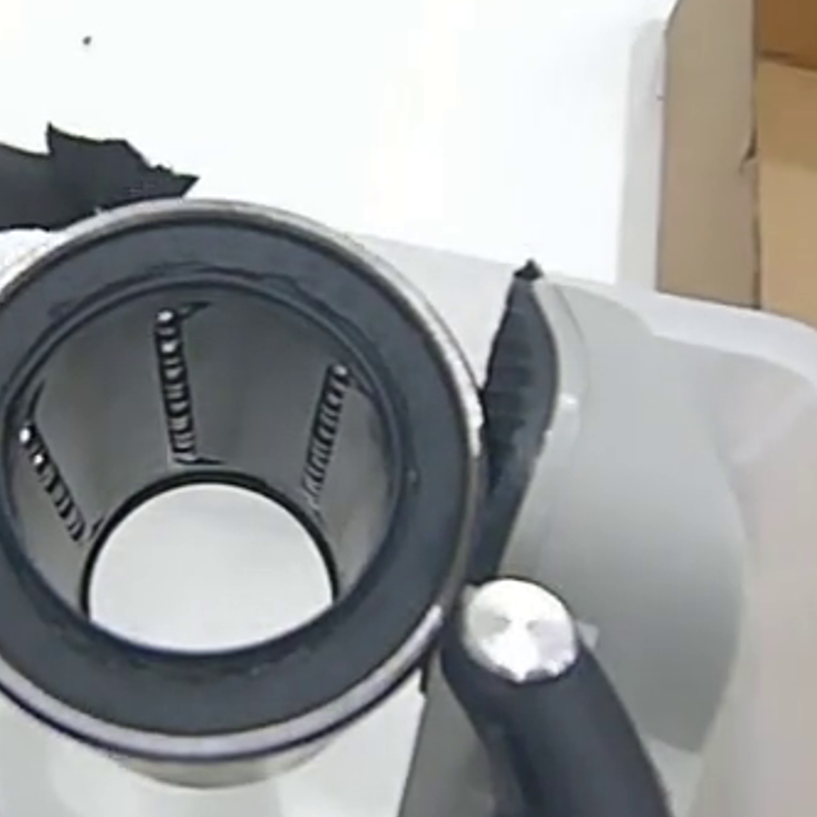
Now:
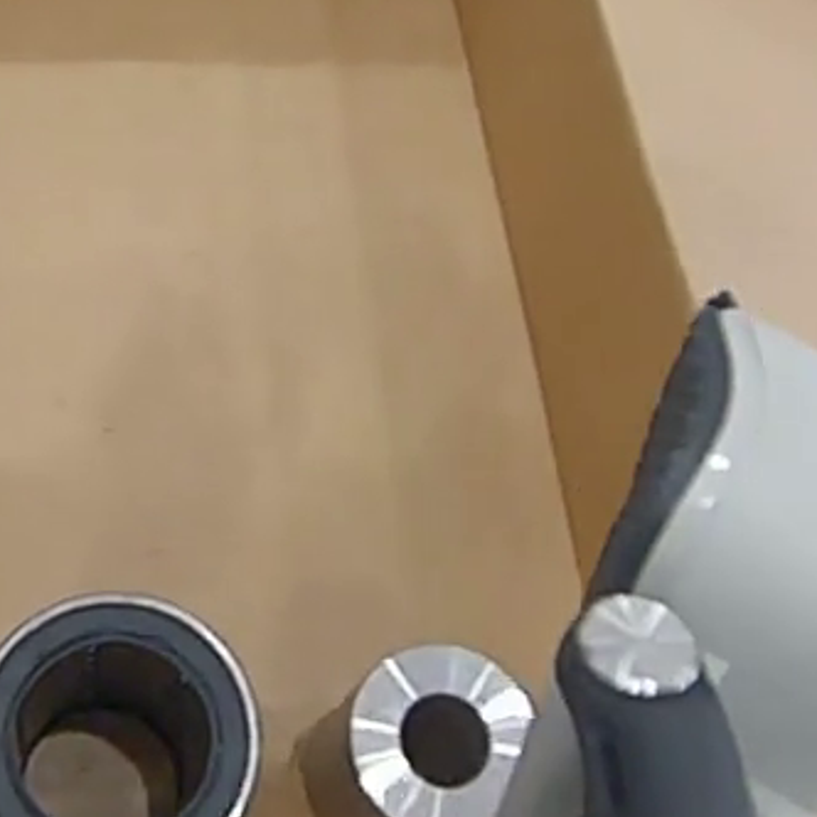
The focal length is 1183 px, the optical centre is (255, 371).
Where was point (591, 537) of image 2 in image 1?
out of view
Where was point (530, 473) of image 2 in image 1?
out of view
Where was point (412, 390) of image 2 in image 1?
out of view
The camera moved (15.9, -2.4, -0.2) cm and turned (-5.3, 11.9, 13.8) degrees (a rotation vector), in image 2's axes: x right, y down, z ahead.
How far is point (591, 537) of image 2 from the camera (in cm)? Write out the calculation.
Same point in image 1: out of view, so can't triangulate
Estimated depth ≈ 29.7 cm
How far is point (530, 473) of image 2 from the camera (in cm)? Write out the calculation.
Same point in image 1: out of view, so can't triangulate
Estimated depth ≈ 31.3 cm
